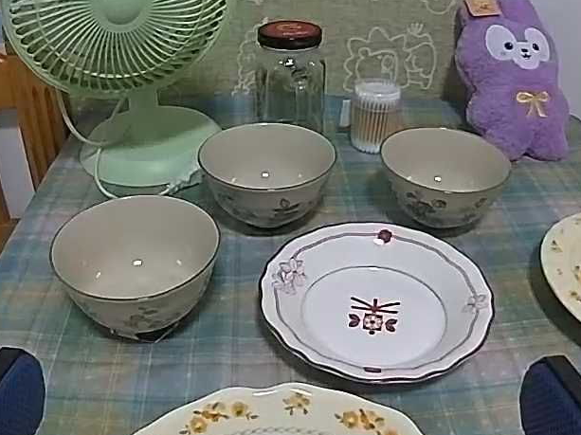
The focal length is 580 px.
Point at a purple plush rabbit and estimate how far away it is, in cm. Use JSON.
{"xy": [515, 72], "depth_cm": 64.4}
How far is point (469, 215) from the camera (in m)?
0.504
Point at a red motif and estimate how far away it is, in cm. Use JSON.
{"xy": [375, 312], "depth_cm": 44.3}
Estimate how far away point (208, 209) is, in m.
0.576
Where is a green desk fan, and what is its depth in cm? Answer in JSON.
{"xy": [124, 18], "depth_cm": 47.3}
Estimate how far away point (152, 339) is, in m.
0.423
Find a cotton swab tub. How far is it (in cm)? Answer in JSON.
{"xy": [377, 115], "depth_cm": 65.2}
